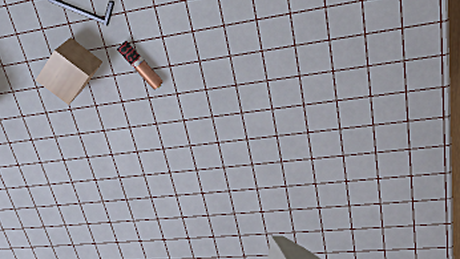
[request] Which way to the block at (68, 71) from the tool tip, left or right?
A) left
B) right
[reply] A
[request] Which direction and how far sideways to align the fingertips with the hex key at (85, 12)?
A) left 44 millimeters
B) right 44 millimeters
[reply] A
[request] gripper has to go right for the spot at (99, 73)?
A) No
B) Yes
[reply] A
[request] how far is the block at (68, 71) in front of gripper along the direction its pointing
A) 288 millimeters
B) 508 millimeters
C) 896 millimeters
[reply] A
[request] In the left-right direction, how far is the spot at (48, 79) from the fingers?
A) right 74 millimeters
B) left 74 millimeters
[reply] B
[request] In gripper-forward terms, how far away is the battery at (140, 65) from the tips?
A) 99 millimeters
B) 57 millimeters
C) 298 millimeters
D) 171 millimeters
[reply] C
